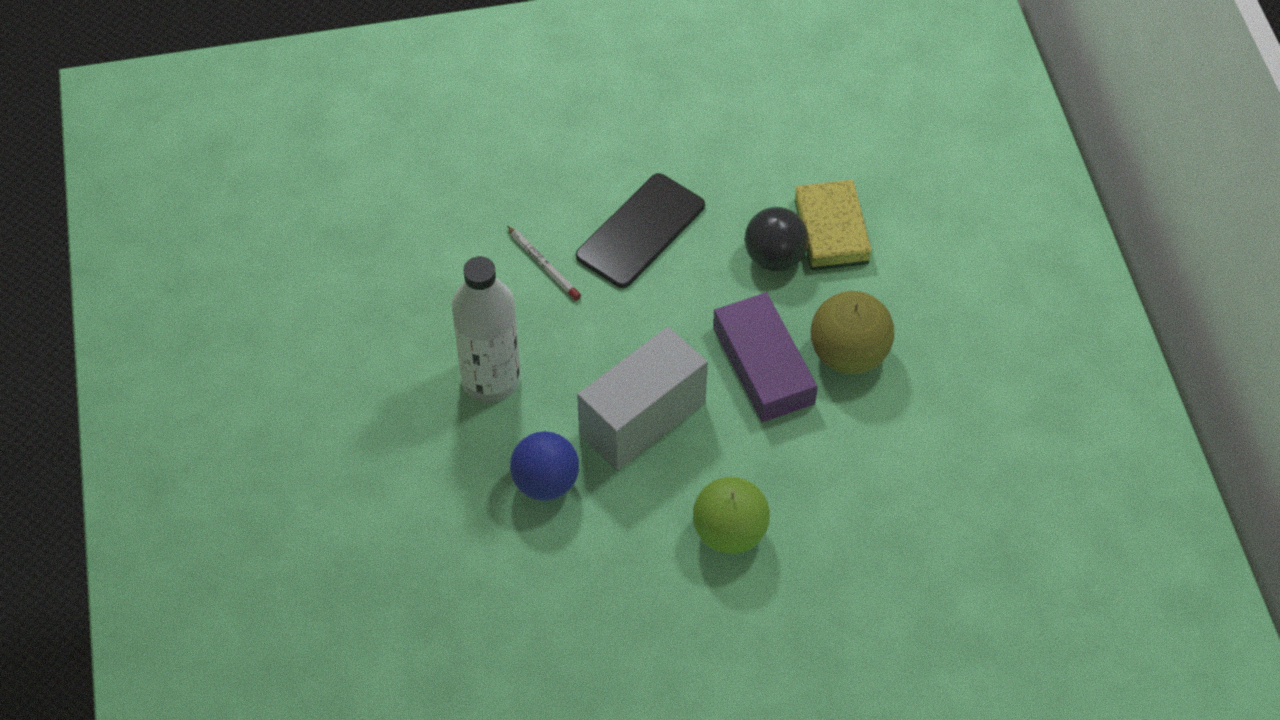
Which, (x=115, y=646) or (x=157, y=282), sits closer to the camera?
(x=115, y=646)

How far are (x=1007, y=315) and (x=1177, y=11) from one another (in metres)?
0.34

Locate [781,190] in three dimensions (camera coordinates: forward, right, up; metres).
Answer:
(2.203, 0.152, 0.181)

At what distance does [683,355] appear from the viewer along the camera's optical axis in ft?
6.54

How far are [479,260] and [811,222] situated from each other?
0.40 m

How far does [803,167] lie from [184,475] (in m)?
0.73

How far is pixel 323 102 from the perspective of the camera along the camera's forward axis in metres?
2.27

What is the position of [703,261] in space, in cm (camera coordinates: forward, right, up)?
(215.0, 6.6, 10.3)

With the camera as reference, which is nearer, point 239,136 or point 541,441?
point 541,441

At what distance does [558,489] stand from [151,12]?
1.91 meters

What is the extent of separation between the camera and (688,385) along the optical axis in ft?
6.54

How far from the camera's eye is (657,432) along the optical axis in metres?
2.02

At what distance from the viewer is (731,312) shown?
2072mm

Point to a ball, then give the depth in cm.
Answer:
(544, 465), 193.9 cm

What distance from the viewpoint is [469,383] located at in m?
2.04

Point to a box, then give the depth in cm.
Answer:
[642,398], 196.6 cm

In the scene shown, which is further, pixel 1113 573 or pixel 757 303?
pixel 757 303

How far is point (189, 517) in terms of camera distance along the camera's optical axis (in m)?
1.98

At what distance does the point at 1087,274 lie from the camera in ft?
7.02
